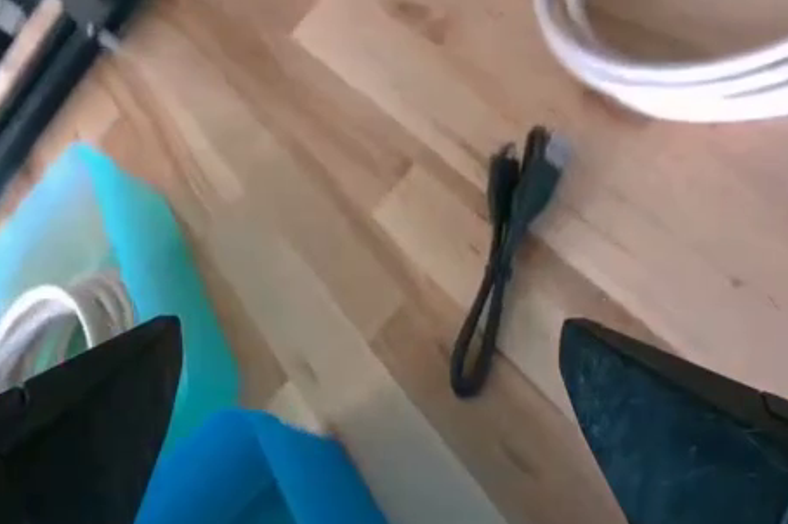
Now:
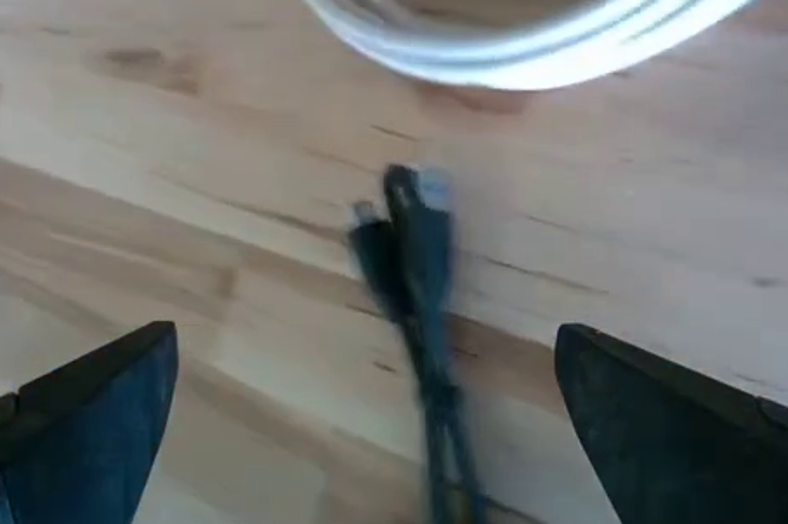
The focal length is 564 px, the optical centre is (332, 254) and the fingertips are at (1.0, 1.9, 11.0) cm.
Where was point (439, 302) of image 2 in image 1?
[528, 223]
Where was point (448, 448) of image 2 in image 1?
[488, 309]
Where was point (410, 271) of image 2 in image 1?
[515, 195]
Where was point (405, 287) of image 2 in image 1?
[509, 205]
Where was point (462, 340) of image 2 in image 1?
[530, 250]
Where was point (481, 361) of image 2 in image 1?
[535, 266]
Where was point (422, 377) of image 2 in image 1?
[493, 260]
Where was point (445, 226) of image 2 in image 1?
[555, 179]
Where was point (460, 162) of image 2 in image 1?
[586, 144]
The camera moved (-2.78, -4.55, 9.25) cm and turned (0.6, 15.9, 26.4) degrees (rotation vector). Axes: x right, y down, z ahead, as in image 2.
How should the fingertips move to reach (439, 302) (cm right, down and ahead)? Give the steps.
Match in image 1: (528, 223)
Lens distortion: small
With the camera's turn undone = (528, 223) rotated by (-0.6, -15.9, -26.4) degrees = (339, 185)
Parallax in y = 185 - 302 = -117 px
Pixels from centre = 185 - 254 = -69 px
Depth = (focal length × move down - pixels from centre × move ahead) / parallax = (564 × (-4.55) - (-69) × 9.25) / (-117) = (-2566.2 - (-638.25)) / (-117) = -1927.95 / (-117) = 16.5 cm
Right of the camera = (x - centre x) × depth / focal length = (439 - 332) × 16.5 / 564 = 3.1 cm
Down from the camera = (y - centre y) × depth / focal length = (302 - 254) × 16.5 / 564 = 1.4 cm
Offset = (right, down, depth) - fingertips = (3.1, 1.4, 16.5) - (1.0, 1.9, 11.0) = (2.1, -0.5, 5.5) cm
Is that point where the fingertips would close? no
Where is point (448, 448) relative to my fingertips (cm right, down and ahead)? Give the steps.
Match in image 1: (488, 309)
Lens distortion: small
With the camera's turn undone = (488, 309) rotated by (-0.6, -15.9, -26.4) degrees = (342, 275)
Parallax in y = 275 - 448 = -173 px
Pixels from centre = 275 - 254 = 21 px
Depth = (focal length × move down - pixels from centre × move ahead) / parallax = (564 × (-4.55) - 21 × 9.25) / (-173) = (-2566.2 - 194.25) / (-173) = -2760.45 / (-173) = 16.0 cm
Right of the camera = (x - centre x) × depth / focal length = (448 - 332) × 16.0 / 564 = 3.3 cm
Down from the camera = (y - centre y) × depth / focal length = (448 - 254) × 16.0 / 564 = 5.5 cm
Offset = (right, down, depth) - fingertips = (3.3, 5.5, 16.0) - (1.0, 1.9, 11.0) = (2.3, 3.6, 5.0) cm
Is that point where the fingertips would close? no
